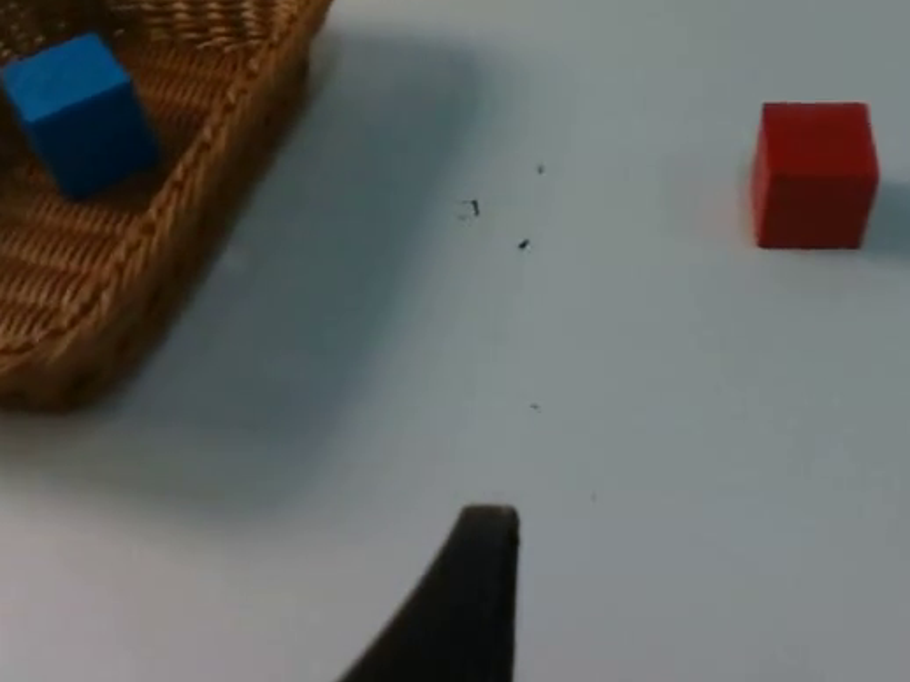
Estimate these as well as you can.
Operator: Let me know whether the red cube at (814,181) exceeds 10 centimetres in width.
Robot: No
Operator: Of the two, the basket and the red cube at (814,181), which one is farther back? Tell me briefly.
Robot: The basket, I'd say.
Operator: Camera distance of the blue cube at (72,97)? Tell me briefly.
Robot: Estimated at 50.6 centimetres.
